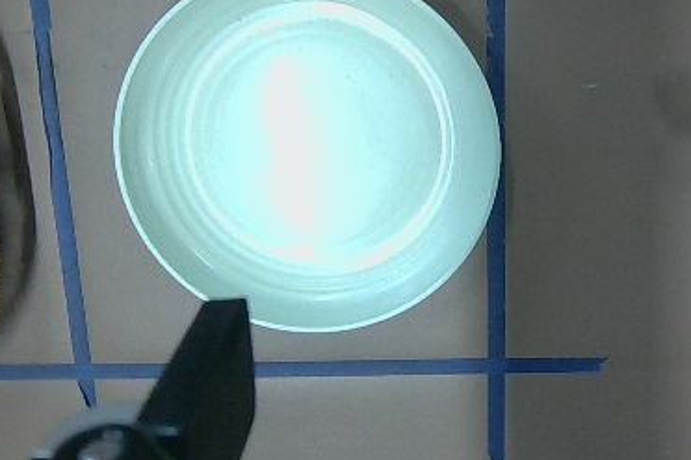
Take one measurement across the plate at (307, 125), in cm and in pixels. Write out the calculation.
Actual span ~ 19.9 cm
Opposite edges: (130, 65), (484, 225)
Span in pixels = sqrt((484 - 130)**2 + (225 - 65)**2) = 388 px
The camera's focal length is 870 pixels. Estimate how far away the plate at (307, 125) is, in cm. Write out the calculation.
Depth = focal length * actual span / span in pixels = 870 * 19.9 / 388 = 44.6 cm
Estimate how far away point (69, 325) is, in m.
0.50
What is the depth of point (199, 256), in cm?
47.1
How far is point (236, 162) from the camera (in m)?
0.47
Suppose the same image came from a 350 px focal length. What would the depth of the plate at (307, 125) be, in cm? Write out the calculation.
Depth = focal length * actual span / span in pixels = 350 * 19.9 / 388 = 18.0 cm
